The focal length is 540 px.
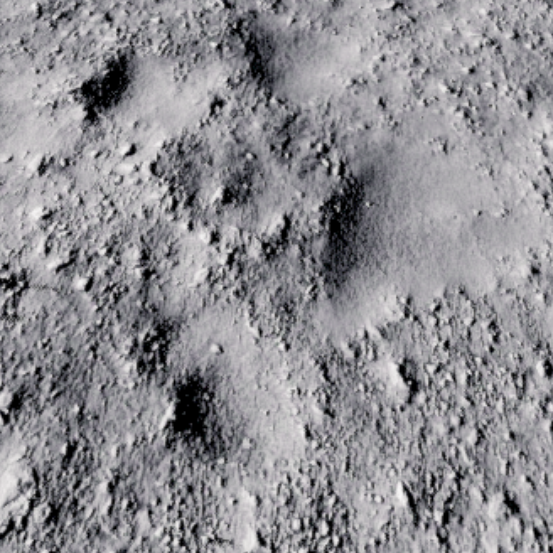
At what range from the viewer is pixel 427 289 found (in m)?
3.23

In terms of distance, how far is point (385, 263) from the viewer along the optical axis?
328 centimetres

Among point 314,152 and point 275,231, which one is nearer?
point 275,231

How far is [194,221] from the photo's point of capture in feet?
10.8

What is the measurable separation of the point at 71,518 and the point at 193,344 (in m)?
0.90

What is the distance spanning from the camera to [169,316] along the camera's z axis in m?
3.01

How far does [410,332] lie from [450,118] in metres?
1.80

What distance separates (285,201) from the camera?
341cm

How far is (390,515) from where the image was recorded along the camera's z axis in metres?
2.69

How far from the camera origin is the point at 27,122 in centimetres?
349

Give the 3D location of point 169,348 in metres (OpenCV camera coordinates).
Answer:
(-0.55, 0.35, 2.94)

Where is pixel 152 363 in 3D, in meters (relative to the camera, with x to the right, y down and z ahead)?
(-0.62, 0.42, 2.90)

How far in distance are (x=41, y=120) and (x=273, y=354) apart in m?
2.16

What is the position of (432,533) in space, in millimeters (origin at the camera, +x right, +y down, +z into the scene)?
(736, 1167, 2672)

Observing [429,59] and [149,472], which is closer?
[149,472]

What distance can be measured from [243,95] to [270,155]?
1.92 ft

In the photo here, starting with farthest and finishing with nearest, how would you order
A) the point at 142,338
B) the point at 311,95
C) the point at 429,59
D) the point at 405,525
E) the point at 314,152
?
the point at 429,59
the point at 311,95
the point at 314,152
the point at 142,338
the point at 405,525

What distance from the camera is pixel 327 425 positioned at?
2838mm

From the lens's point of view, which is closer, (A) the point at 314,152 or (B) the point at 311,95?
(A) the point at 314,152

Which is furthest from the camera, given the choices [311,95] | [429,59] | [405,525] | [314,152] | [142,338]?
[429,59]

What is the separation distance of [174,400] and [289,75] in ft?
8.10

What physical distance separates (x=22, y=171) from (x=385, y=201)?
7.45 ft

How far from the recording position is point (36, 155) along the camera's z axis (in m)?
3.38
